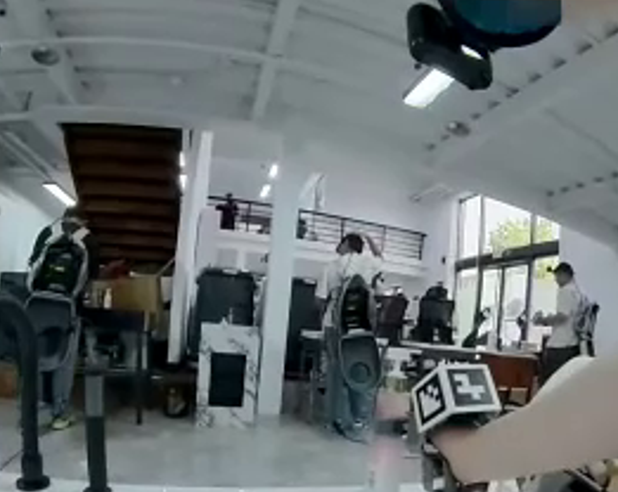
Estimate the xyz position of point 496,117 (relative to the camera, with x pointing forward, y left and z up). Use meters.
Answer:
(3.003, -1.589, 1.193)

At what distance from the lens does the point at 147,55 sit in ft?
9.120

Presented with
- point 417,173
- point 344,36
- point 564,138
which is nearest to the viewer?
point 344,36

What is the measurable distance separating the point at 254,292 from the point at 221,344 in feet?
2.949

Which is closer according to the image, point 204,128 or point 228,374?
point 228,374

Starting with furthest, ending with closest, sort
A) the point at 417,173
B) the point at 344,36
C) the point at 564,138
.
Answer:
the point at 417,173, the point at 564,138, the point at 344,36

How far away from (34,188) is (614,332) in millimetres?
8601

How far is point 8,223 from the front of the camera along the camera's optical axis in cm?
419.3

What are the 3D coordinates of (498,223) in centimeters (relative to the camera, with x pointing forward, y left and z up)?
(491.2, -268.6, 42.8)

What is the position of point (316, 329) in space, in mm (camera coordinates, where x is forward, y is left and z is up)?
(3530, -71, -835)

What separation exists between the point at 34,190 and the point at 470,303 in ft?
21.093

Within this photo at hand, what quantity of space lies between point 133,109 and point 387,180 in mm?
3720

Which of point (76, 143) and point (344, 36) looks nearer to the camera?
point (344, 36)

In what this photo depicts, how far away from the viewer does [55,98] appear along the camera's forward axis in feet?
9.944

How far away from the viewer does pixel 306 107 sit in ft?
11.563

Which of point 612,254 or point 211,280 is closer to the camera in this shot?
point 211,280

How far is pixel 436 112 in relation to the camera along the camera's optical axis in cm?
330.6

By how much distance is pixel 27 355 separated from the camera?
42.3 centimetres

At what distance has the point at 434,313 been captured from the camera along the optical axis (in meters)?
4.052

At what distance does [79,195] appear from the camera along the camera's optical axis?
398.9cm

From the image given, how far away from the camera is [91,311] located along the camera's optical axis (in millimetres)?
2354

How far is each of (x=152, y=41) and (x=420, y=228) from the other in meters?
4.207

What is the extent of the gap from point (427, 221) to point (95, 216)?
179.87 inches
